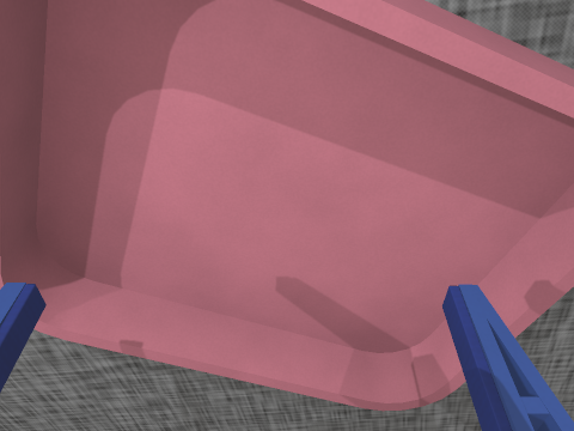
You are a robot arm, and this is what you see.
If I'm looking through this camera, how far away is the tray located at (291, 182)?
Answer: Roughly 14.2 cm.
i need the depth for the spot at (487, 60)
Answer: Roughly 9.4 cm.
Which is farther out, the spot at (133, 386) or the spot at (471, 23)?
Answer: The spot at (133, 386).
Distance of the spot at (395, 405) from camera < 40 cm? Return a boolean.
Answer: True
